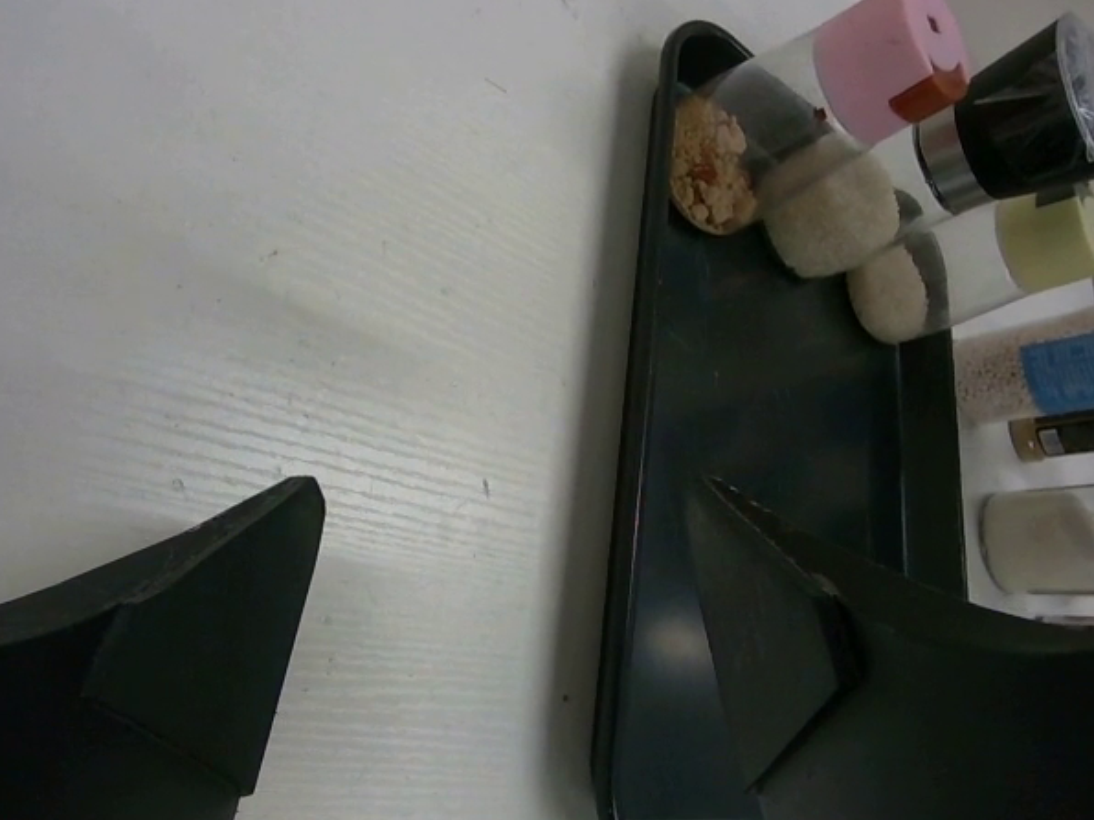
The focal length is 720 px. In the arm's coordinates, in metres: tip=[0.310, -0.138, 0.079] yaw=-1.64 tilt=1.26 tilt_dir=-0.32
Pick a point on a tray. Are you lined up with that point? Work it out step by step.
Tray: pixel (759, 384)
Spot straight below the gripper: (359, 526)
Gap right in the image ≈ 0.188 m
Gap up in the image ≈ 0.079 m
Image right, in the arm's axes = (cos(yaw), sin(yaw)) = (cos(-1.64), sin(-1.64)) = (-0.069, -0.998)
Image up, in the arm's axes = (-sin(yaw), cos(yaw)) = (0.998, -0.069)
Move = gap right × image right + gap up × image up = 0.188 × (-0.069, -0.998) + 0.079 × (0.998, -0.069) = (0.066, -0.193) m
Target = tip + move = (0.310, -0.138) + (0.066, -0.193) = (0.376, -0.331) m
Length of the move = √(0.066² + (-0.193)²) = 0.204 m
Lined up (within 0.02 m)? 0.204 ≥ 0.02, so no
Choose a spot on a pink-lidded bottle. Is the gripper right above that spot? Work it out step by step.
Pink-lidded bottle: pixel (806, 105)
Spot straight below the gripper: (359, 526)
Gap right in the image ≈ 0.129 m
Gap up in the image ≈ 0.157 m
Image right, in the arm's axes = (cos(yaw), sin(yaw)) = (cos(-1.64), sin(-1.64)) = (-0.069, -0.998)
Image up, in the arm's axes = (-sin(yaw), cos(yaw)) = (0.998, -0.069)
Move = gap right × image right + gap up × image up = 0.129 × (-0.069, -0.998) + 0.157 × (0.998, -0.069) = (0.148, -0.140) m
Target = tip + move = (0.310, -0.138) + (0.148, -0.140) = (0.458, -0.278) m
Length of the move = √(0.148² + (-0.140)²) = 0.204 m
Lined up (within 0.02 m)? 0.204 ≥ 0.02, so no
